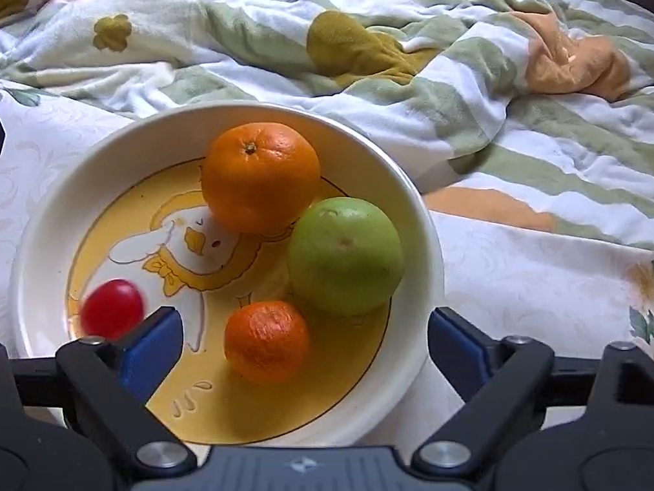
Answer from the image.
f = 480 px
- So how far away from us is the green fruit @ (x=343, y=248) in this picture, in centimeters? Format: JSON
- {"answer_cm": 18.8}
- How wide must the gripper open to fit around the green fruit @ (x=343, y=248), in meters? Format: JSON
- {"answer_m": 0.047}
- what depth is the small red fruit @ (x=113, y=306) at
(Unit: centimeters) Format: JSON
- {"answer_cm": 19.0}
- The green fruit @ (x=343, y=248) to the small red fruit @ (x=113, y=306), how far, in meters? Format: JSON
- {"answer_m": 0.100}
